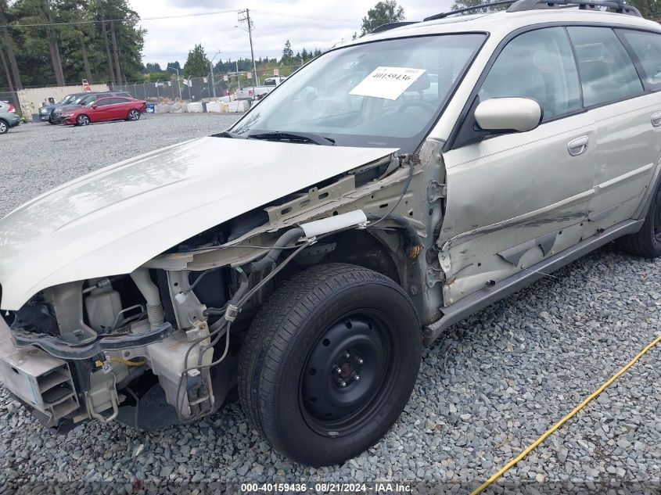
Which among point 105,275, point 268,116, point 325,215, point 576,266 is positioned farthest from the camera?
point 576,266

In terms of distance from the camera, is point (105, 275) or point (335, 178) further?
point (335, 178)

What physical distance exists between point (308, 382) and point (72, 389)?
864mm

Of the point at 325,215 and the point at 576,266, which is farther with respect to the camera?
the point at 576,266

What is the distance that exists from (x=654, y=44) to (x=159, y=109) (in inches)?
1352

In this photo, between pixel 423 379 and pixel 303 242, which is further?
pixel 423 379

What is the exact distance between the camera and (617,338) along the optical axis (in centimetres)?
306

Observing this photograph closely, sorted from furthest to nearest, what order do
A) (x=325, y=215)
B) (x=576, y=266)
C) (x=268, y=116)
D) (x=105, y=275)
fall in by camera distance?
(x=576, y=266) > (x=268, y=116) > (x=325, y=215) > (x=105, y=275)

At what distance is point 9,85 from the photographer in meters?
45.5

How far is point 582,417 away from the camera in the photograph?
2.43 meters

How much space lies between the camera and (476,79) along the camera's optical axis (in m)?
2.55

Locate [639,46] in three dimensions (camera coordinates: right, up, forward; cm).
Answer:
(226, 147, 373)

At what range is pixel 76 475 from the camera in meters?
2.25

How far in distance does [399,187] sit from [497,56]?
1016 mm

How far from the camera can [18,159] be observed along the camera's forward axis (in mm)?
12609

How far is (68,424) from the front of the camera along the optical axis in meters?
1.94

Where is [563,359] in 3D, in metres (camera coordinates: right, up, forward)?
(1.32, -0.63, 2.89)

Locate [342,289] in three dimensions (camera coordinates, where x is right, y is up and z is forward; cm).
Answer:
(5, -17, 200)

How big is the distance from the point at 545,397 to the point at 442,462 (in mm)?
725

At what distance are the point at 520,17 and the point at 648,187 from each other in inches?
67.4

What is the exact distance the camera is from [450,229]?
2.45m

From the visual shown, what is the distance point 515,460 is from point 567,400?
1.82 ft

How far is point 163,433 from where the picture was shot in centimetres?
246
